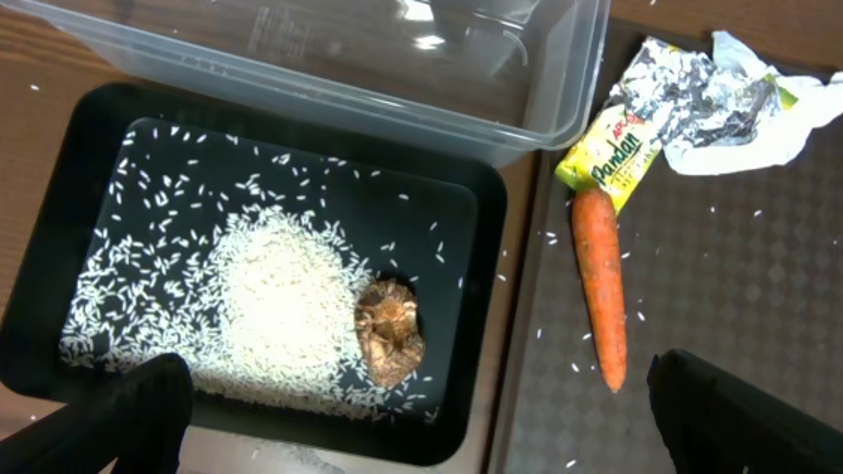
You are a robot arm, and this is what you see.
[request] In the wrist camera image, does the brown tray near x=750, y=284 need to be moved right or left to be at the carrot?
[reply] left
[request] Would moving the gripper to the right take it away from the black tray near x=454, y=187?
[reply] no
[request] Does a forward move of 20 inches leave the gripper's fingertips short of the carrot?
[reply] no
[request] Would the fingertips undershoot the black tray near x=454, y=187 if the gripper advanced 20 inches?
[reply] no
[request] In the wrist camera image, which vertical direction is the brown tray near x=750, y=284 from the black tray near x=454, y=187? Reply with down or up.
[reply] down
